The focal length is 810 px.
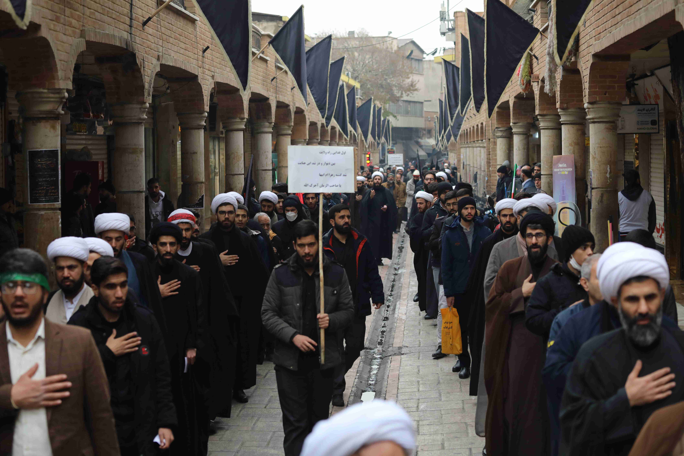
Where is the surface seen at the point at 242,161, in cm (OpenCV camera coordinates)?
(-225, -151, 1833)

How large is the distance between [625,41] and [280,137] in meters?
16.0

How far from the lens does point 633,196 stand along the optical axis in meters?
11.0

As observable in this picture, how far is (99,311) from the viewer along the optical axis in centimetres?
394

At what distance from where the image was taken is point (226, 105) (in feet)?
57.3

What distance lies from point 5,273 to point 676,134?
11.0 meters

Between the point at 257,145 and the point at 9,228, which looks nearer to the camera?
the point at 9,228

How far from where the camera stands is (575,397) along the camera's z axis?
2.96m

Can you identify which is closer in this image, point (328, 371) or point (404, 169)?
point (328, 371)

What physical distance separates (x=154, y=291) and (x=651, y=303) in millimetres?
3141

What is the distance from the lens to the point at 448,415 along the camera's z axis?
6.95 metres

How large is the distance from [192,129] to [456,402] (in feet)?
29.0

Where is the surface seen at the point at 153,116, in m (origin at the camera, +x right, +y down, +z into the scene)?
(-4.49, -2.67, 19.27)

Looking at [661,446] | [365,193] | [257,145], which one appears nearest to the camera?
[661,446]

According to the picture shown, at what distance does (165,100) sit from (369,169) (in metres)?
15.9

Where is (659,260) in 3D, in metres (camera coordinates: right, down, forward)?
(1.15, 0.12, 2.93)

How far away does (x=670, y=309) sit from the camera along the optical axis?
3.64 metres

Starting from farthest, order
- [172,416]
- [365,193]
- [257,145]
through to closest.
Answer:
[257,145]
[365,193]
[172,416]

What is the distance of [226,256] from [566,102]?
7067mm

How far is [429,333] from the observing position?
10.3 meters

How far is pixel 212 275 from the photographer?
21.4 feet

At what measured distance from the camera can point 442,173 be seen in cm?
1573

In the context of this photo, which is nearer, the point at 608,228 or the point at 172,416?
the point at 172,416
